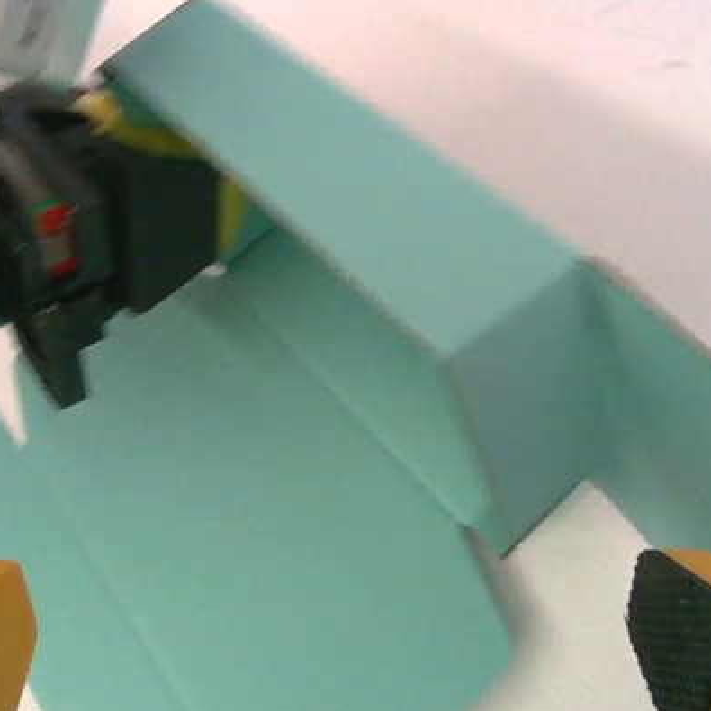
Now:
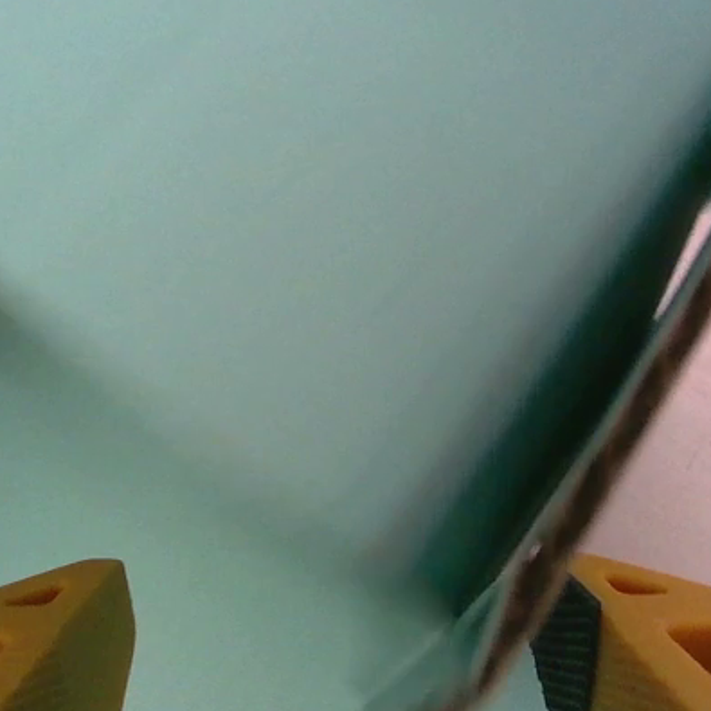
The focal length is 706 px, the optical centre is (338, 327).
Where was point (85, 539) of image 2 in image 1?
[304, 480]
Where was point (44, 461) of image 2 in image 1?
[283, 433]
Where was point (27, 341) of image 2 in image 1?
[280, 363]
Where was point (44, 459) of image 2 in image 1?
[283, 432]
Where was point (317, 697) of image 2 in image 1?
[435, 578]
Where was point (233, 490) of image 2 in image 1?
[397, 460]
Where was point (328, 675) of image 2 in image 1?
[443, 567]
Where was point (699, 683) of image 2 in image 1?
on the gripper
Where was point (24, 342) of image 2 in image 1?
[278, 364]
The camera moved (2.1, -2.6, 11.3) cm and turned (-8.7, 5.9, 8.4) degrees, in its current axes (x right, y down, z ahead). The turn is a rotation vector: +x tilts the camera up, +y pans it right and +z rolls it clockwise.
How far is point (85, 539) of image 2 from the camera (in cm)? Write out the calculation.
Match in image 1: (304, 480)
Lens distortion: small
With the camera's turn undone = (304, 480) rotated by (8.7, -5.9, -8.4) degrees = (247, 380)
Shift in x = 247 − 85 = 162 px
Pixels from centre = 247 − 338 = -91 px
Depth = (focal length × move right − pixels from centre × move ahead) ÷ shift = (706 × 2.1 − (-91) × 11.3) ÷ 162 = (1482.6 − (-1028.3)) ÷ 162 = 2510.9 ÷ 162 = 15.5 cm
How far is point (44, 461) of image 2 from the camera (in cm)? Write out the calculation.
Match in image 1: (283, 433)
Lens distortion: small
With the camera's turn undone = (283, 433) rotated by (8.7, -5.9, -8.4) degrees = (219, 338)
Shift in x = 219 − 44 = 175 px
Pixels from centre = 219 − 338 = -119 px
Depth = (focal length × move right − pixels from centre × move ahead) ÷ shift = (706 × 2.1 − (-119) × 11.3) ÷ 175 = (1482.6 − (-1344.7)) ÷ 175 = 2827.3 ÷ 175 = 16.2 cm
